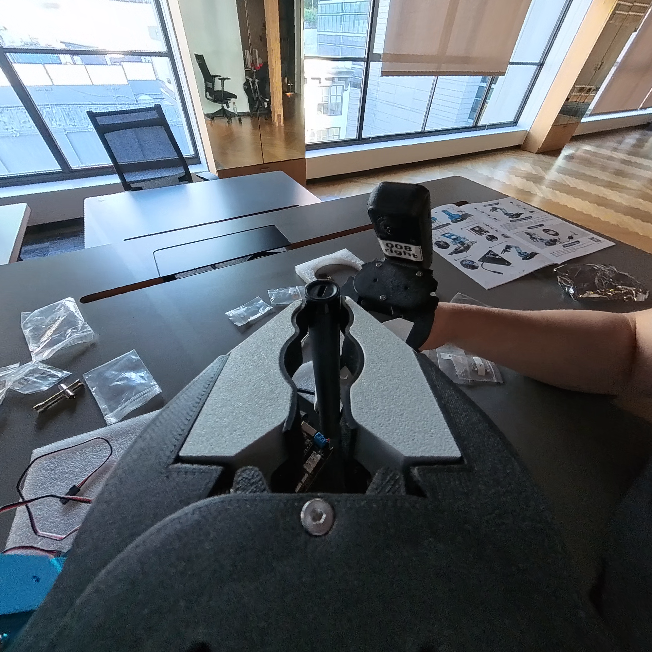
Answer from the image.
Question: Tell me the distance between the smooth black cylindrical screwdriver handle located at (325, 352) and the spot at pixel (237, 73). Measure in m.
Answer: 3.01

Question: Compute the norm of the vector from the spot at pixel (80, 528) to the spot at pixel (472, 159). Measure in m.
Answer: 5.89

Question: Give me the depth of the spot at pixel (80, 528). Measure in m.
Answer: 0.05

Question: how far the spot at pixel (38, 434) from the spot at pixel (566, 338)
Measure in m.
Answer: 0.58

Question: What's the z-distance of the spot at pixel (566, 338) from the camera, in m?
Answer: 0.31

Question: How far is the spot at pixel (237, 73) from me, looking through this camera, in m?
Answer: 2.22

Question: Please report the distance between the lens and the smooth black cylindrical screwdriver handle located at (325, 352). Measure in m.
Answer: 0.15

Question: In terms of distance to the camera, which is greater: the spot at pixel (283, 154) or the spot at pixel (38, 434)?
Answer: spot at pixel (283, 154)

